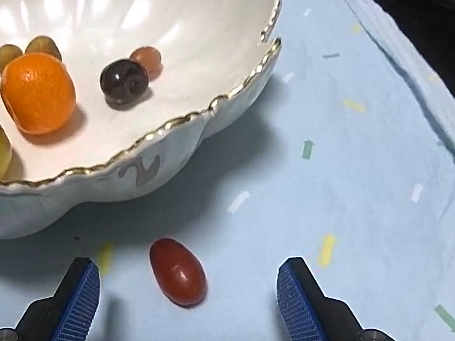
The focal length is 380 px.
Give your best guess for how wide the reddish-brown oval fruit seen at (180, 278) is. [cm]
around 1.8 cm

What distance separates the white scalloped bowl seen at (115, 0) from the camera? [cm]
around 28.2 cm

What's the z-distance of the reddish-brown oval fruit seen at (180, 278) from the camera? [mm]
around 139 mm

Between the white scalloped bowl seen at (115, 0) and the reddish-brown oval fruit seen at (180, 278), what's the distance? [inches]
around 9.2 in

